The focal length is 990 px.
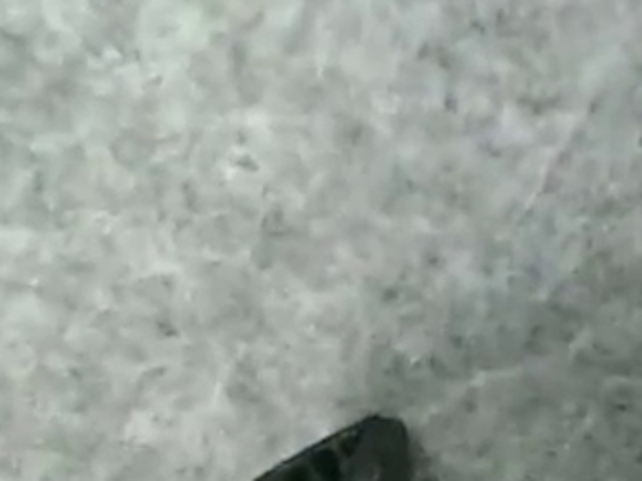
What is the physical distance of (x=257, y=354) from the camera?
14.0 cm

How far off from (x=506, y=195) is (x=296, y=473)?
0.042m

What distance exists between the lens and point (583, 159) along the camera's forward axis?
119 millimetres

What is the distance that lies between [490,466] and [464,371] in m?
0.016

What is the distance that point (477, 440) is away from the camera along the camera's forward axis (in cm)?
13.8

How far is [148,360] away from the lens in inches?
5.65

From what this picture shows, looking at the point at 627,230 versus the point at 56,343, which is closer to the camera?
the point at 627,230

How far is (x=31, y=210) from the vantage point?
137mm

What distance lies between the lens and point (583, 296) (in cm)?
12.6

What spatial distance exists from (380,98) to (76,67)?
3.7cm

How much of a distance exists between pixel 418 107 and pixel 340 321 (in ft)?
0.105

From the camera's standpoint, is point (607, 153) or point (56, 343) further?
point (56, 343)

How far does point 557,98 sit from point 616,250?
2.1cm

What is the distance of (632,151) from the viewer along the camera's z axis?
11.7 cm

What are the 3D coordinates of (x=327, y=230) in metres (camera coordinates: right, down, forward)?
(0.001, -0.001, 0.130)

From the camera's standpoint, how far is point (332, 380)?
13.9 centimetres

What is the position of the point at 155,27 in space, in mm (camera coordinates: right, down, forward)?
(-19, -25, 124)

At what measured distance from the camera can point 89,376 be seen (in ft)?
0.479

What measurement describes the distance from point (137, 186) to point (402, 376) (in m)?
0.043

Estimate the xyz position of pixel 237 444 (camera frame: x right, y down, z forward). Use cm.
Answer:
(-1.2, 3.0, 14.6)
